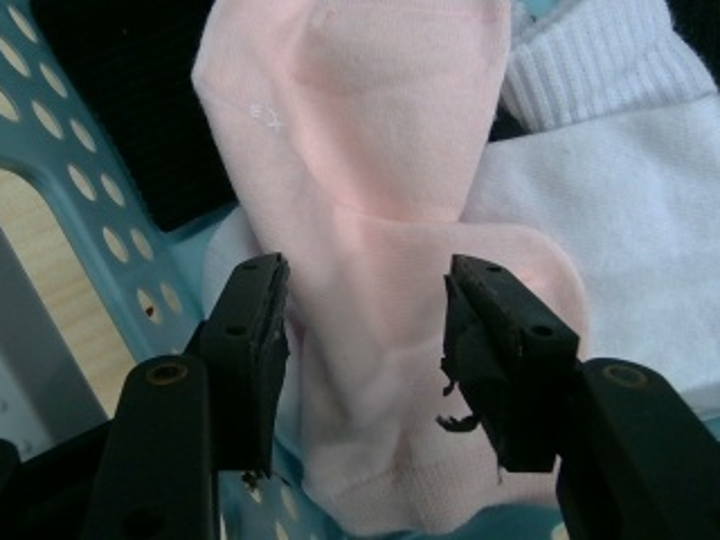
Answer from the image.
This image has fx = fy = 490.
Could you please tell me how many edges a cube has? Twelve edges.
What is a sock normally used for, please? Covering and warming the foot.
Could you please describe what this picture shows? A black two-jawed gripper is positioned over a basket with holes in its side, which contains pale pink, white and black fabric items that look like socks.
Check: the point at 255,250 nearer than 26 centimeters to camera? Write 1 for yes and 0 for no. 1
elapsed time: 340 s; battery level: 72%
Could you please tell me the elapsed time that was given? The elapsed time given is 340 s.
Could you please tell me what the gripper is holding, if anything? Nothing appears to be gripped.
